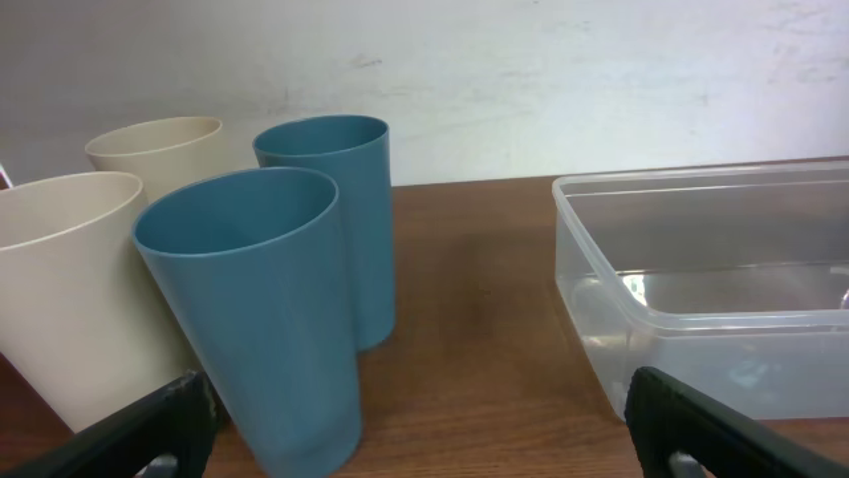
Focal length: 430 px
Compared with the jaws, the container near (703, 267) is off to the right.
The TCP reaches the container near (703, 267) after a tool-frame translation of 264mm to the right, 130mm down and 282mm forward.
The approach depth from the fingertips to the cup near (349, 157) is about 194mm.
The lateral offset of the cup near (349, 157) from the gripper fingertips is 47mm to the left.
